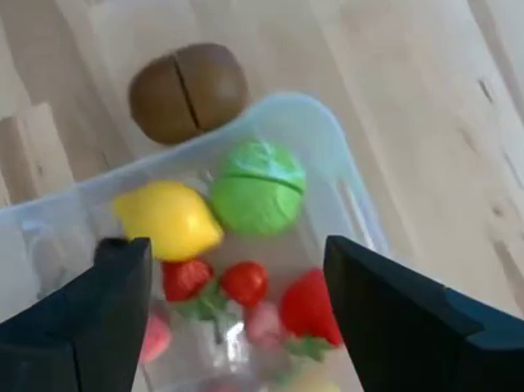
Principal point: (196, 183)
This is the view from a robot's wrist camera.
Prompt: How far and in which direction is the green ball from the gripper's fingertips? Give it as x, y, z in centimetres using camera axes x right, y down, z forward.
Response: (1.8, -1.7, 10.2)

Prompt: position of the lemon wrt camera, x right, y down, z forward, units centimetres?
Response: (-1.7, 1.8, 21.5)

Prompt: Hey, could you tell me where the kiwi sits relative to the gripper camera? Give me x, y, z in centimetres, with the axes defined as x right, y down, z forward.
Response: (-0.8, -4.9, 21.7)

